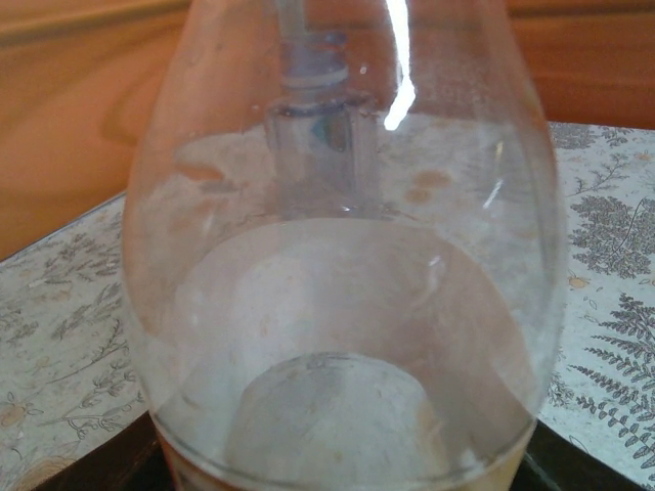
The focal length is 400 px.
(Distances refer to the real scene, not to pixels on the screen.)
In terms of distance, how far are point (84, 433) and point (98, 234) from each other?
0.24m

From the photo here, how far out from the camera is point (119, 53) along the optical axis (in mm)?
495

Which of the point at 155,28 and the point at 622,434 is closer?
the point at 622,434

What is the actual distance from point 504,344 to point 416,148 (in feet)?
0.66

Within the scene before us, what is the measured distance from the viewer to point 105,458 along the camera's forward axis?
0.07 metres

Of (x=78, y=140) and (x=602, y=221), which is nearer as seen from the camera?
(x=602, y=221)

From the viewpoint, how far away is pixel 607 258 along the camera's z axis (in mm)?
303

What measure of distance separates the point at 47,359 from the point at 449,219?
0.32 metres

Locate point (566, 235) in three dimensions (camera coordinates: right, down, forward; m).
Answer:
(0.198, -0.008, 0.329)

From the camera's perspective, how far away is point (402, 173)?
1.147ft

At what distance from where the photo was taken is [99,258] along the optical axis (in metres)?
0.38

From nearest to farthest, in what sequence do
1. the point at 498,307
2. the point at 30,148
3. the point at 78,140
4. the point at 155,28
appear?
1. the point at 498,307
2. the point at 30,148
3. the point at 78,140
4. the point at 155,28

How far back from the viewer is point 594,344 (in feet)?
0.80

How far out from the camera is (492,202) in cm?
34.7

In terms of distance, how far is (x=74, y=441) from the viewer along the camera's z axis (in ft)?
0.75

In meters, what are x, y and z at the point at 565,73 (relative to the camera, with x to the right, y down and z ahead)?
(0.315, -0.228, 0.525)

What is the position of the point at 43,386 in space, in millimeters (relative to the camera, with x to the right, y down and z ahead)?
(-190, 94, 263)

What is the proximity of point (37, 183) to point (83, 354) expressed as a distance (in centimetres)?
27.4

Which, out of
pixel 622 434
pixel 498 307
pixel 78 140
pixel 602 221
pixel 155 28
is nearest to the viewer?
pixel 622 434

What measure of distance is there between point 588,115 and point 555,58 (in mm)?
89

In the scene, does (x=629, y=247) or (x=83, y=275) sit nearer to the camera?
(x=629, y=247)

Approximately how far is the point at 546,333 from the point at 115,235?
1.306ft

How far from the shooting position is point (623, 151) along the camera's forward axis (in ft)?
1.44
